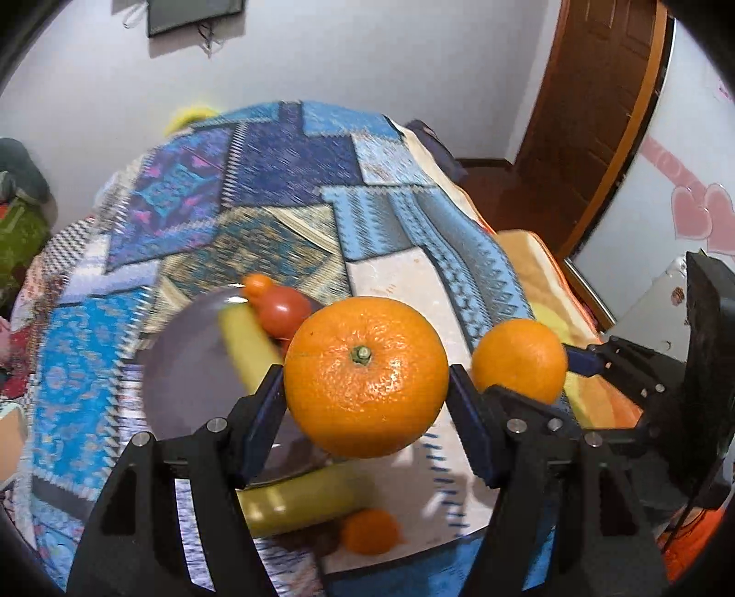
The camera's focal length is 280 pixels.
1. i need the depth for the surface at <580, 299>
[a] 24.6 in
[b] 14.1 in
[c] 75.1 in
[d] 43.0 in
[d] 43.0 in
2. Which is nearer to us in this shot, the surface at <291, 120> or the surface at <209, 114>?
[a] the surface at <291, 120>
[b] the surface at <209, 114>
[a] the surface at <291, 120>
3. how far is it the surface at <392, 60> to the surface at <291, 120>
[a] 40.3 in
[b] 27.9 in
[a] 40.3 in
